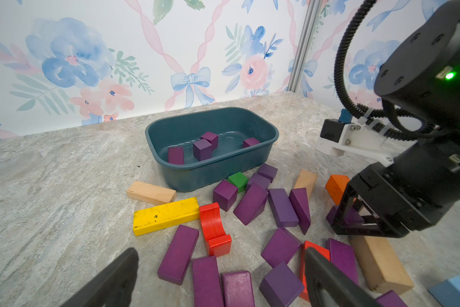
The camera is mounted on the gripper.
Q1. The red block at (217,240), left or right of the fingertips, and how much?
A1. left by 0.5 centimetres

Q2. Camera-to-purple cube at (284,244) range?
A2. 21.3 centimetres

Q3. left or right of the jaws: the tan block at (149,193)
A3. left

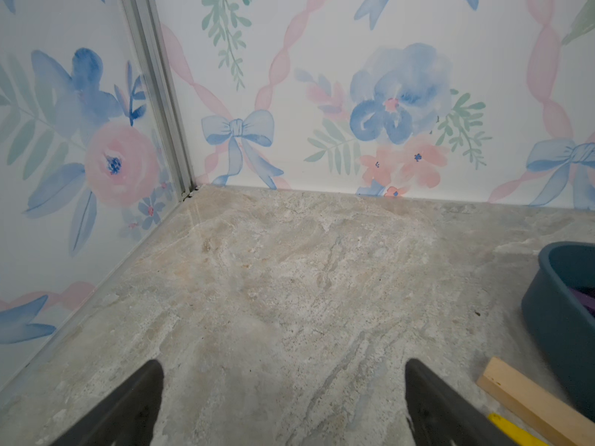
Q4. The dark teal storage bin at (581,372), left or right of the fingertips, and how much?
A4. right by 21.8 centimetres

Q5. Camera-to-dark teal storage bin range?
A5. 18.4 centimetres

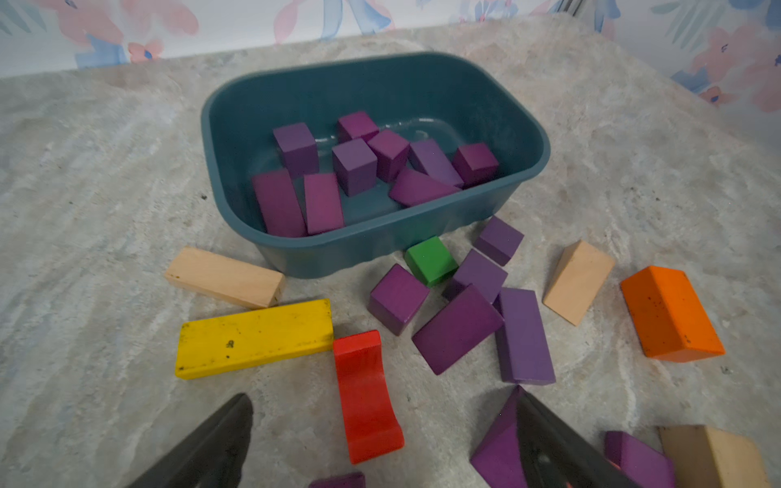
Q6. The purple brick at (467,321), left or right of the fingertips, and how much?
A6. right by 5.1 centimetres

Q7. Camera-to-purple brick at (467,321) range?
A7. 17.1 centimetres

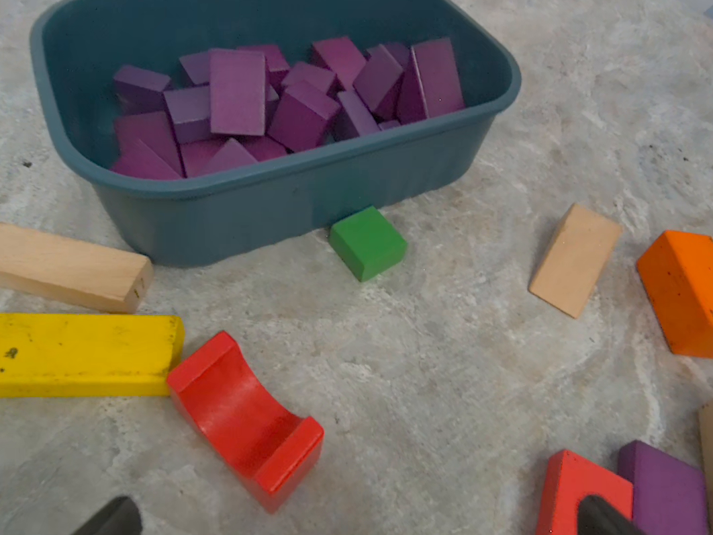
Q8. The long purple brick at (671,513), left or right of the fingertips, and how much?
A8. right by 12.1 centimetres

Q9. Camera-to-long purple brick at (671,513) range?
A9. 17.5 centimetres

